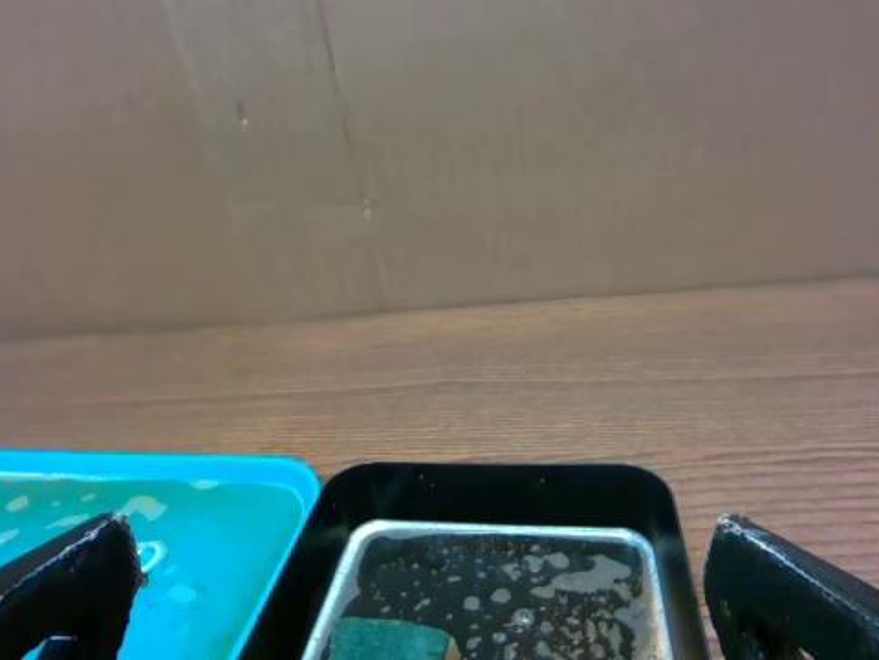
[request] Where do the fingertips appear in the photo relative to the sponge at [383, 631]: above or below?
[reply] above
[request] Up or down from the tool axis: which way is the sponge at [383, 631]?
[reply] down
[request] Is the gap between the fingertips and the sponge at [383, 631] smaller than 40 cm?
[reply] yes
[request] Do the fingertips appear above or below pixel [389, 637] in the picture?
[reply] above
